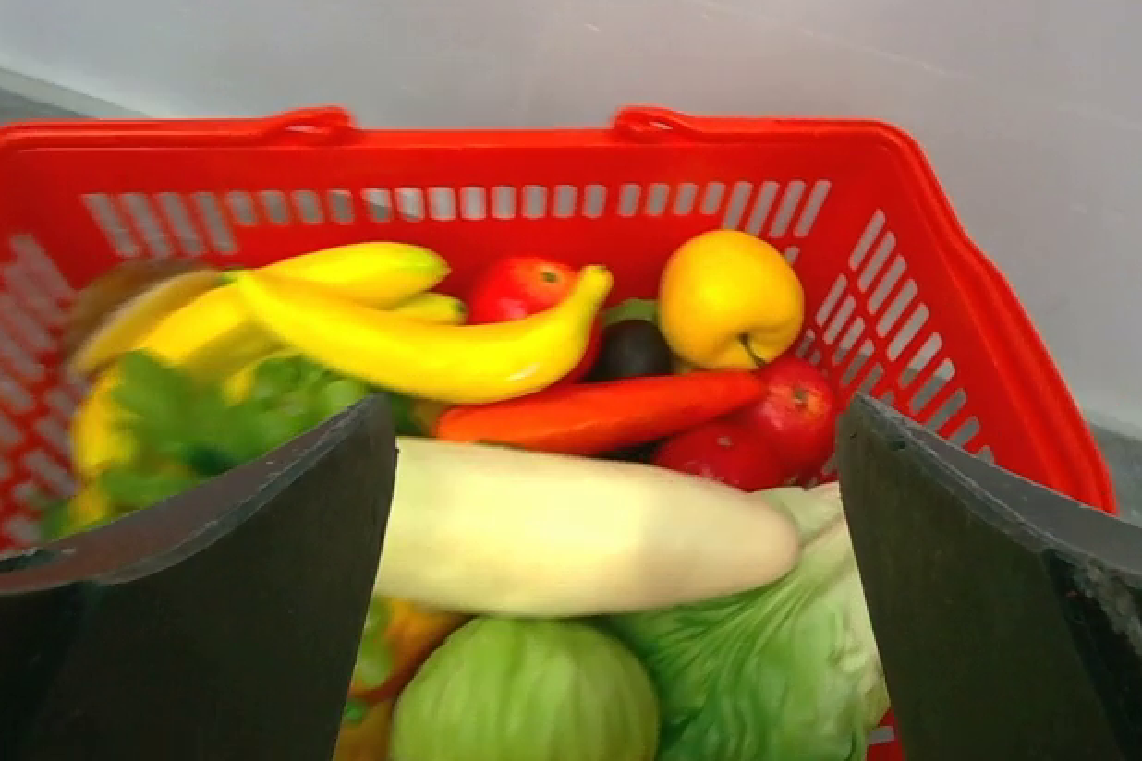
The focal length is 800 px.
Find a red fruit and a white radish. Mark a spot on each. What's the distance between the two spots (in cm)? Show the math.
Red fruit: at (717, 451), depth ≈ 39.5 cm
White radish: at (533, 534), depth ≈ 29.3 cm
Gap across the image ≈ 8.1 cm
Depth gap = 39.5 − 29.3 = 10.2 cm
Straight-line distance = √(gap across the image² + depth gap²) = √(8.1² + 10.2²) = 13.0 cm
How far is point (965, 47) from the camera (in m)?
0.46
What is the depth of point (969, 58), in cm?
46.6
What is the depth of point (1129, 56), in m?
0.44
